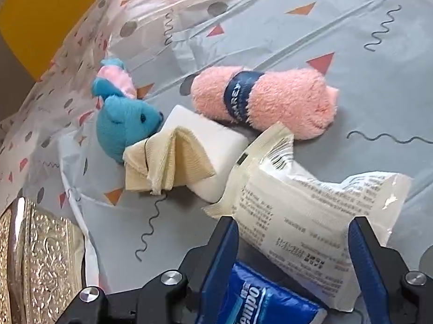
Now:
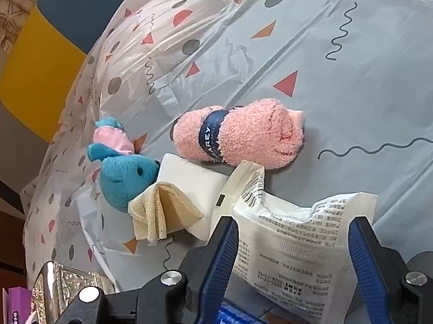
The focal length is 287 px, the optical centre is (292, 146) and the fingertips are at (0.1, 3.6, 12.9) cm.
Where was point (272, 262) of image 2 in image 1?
[297, 230]
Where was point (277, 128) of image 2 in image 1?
[316, 98]
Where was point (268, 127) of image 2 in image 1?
[308, 95]
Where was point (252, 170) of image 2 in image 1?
[281, 135]
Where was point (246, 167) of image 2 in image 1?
[277, 130]
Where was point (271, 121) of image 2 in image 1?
[312, 90]
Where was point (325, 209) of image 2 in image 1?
[365, 182]
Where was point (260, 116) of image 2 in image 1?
[301, 83]
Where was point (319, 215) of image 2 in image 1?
[359, 186]
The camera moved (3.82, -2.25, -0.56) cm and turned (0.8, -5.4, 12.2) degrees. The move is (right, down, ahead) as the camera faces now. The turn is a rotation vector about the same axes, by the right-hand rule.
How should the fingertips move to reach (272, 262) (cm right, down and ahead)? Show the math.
In image 1: (297, 230)
Lens distortion: small
With the camera's turn undone = (297, 230) rotated by (-0.8, 5.4, -12.2) degrees = (342, 229)
Shift in x = 342 - 272 = 70 px
Pixels from centre = 342 - 292 = 50 px
Depth = (focal length * move right - pixels from centre * move ahead) / shift = (287 * 3.82 - 50 * (-0.56)) / 70 = (1096.34 - (-28)) / 70 = 1124.34 / 70 = 16.1 cm
Right of the camera: about -1.2 cm
Down from the camera: about 7.0 cm
Offset = (right, down, depth) - fingertips = (-1.2, 7.0, 16.1) - (0.1, 3.6, 12.9) = (-1.3, 3.4, 3.2) cm
Between the fingers? no
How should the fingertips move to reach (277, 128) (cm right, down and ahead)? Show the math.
In image 1: (316, 98)
Lens distortion: small
With the camera's turn undone = (316, 98) rotated by (-0.8, 5.4, -12.2) degrees = (333, 95)
Shift in x = 333 - 277 = 56 px
Pixels from centre = 333 - 292 = 41 px
Depth = (focal length * move right - pixels from centre * move ahead) / shift = (287 * 3.82 - 41 * (-0.56)) / 56 = (1096.34 - (-22.96)) / 56 = 1119.3 / 56 = 20.0 cm
Right of the camera = (x - centre x) * depth / focal length = (277 - 292) * 20.0 / 287 = -1.0 cm
Down from the camera = (y - centre y) * depth / focal length = (128 - 146) * 20.0 / 287 = -1.3 cm
Offset = (right, down, depth) - fingertips = (-1.0, -1.3, 20.0) - (0.1, 3.6, 12.9) = (-1.1, -4.9, 7.1) cm
Between the fingers? no
